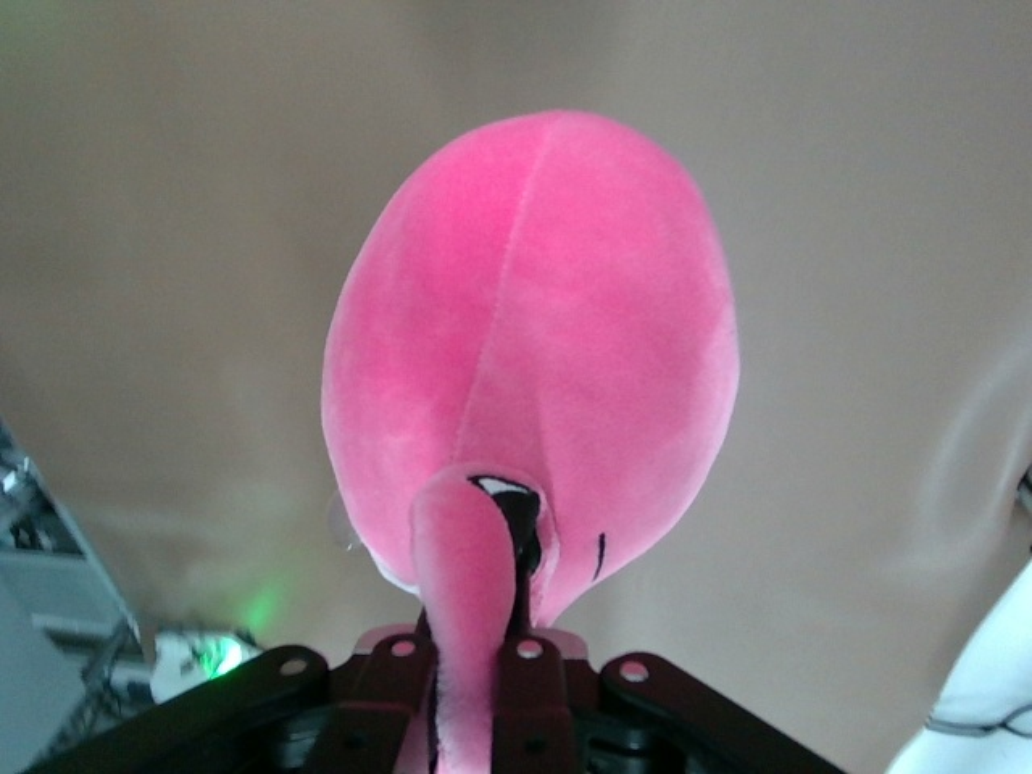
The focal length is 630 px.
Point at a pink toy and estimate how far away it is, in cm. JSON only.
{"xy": [532, 331], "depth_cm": 16.6}
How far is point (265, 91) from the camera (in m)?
0.499
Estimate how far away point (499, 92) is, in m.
0.474
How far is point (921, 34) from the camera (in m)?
0.413
